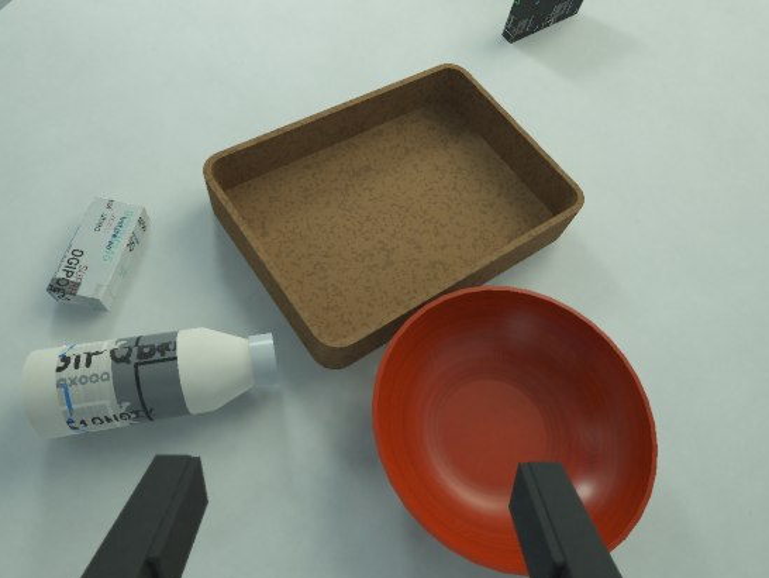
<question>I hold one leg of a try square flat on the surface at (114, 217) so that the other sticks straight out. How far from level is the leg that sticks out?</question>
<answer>90 degrees</answer>
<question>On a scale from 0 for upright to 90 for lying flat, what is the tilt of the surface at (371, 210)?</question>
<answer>90 degrees</answer>
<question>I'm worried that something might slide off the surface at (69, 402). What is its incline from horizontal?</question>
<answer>37 degrees</answer>
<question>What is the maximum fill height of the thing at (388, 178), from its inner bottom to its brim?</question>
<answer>1.2 in</answer>
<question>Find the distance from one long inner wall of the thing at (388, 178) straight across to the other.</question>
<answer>5.9 in</answer>
